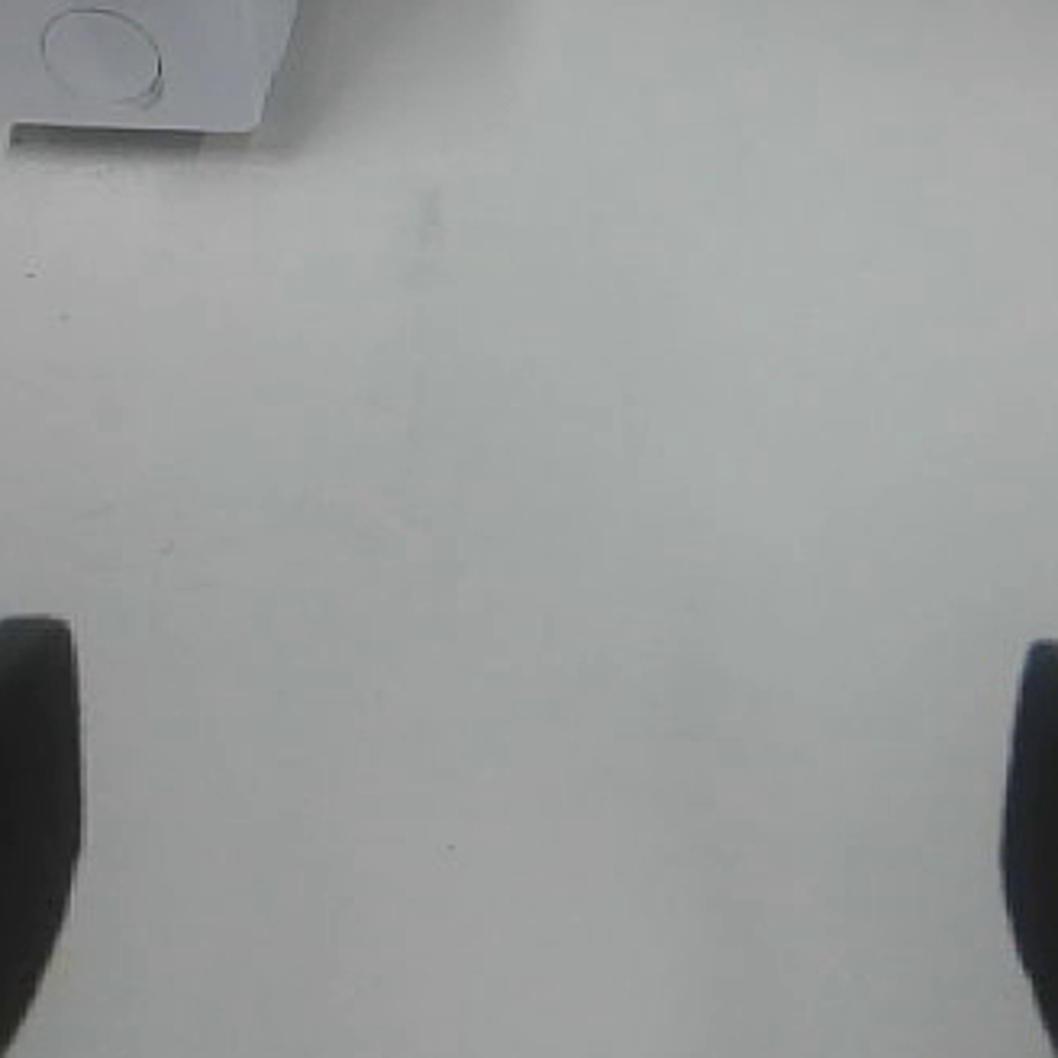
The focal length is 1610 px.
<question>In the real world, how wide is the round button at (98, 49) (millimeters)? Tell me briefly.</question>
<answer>The round button at (98, 49) has a width of 35 mm.</answer>
